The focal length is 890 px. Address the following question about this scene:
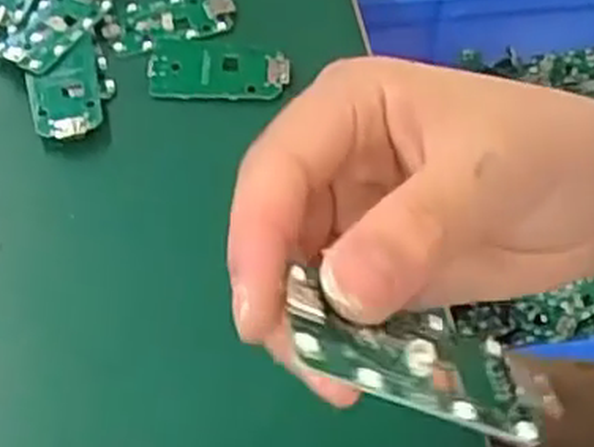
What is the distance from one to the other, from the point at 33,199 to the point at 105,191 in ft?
0.097

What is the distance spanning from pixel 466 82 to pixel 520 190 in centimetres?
4.0

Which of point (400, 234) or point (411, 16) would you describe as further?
point (411, 16)

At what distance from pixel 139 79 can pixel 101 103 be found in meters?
0.025

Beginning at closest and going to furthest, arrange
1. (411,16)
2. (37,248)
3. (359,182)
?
1. (359,182)
2. (37,248)
3. (411,16)

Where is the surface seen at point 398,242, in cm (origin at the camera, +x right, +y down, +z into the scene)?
(2.1, 0.4, 18.7)

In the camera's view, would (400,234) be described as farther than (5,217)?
No

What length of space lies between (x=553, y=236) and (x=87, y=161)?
0.223m

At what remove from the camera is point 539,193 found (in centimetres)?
21.0

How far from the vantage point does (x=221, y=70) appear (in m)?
0.409

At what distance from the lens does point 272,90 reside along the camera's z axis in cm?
40.5

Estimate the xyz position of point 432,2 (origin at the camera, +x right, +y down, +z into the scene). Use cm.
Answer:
(12.6, -20.6, 82.8)

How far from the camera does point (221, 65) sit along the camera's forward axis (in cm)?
41.1

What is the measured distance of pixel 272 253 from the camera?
0.185 m

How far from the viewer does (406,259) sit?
186 millimetres

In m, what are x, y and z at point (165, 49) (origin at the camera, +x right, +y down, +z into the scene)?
(-0.062, -0.081, 0.412)

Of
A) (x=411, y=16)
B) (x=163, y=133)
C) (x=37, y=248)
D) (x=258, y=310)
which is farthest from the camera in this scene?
(x=411, y=16)

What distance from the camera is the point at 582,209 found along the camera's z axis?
0.223 metres

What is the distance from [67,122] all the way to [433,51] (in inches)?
21.96

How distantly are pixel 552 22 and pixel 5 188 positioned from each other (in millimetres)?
648

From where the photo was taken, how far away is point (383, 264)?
18.3 centimetres

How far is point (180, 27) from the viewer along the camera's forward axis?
1.392 ft

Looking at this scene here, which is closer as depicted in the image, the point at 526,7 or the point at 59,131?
the point at 59,131
